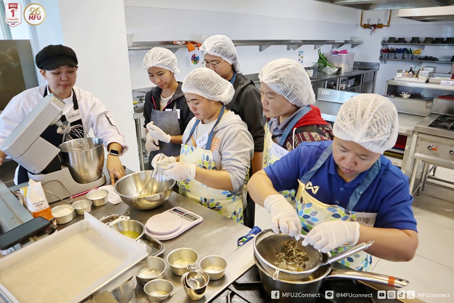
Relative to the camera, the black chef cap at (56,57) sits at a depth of 6 feet.
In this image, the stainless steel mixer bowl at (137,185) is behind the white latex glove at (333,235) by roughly 2 feet.
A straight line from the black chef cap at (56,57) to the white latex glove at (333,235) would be 5 feet long.
